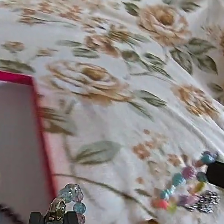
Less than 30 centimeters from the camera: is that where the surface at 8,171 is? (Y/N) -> Y
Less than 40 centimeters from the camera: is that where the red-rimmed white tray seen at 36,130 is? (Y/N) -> Y
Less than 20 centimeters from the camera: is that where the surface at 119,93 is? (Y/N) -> N
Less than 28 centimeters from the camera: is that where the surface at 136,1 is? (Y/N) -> N
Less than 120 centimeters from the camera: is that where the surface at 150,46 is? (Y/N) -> Y
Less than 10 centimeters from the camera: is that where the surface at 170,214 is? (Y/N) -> N
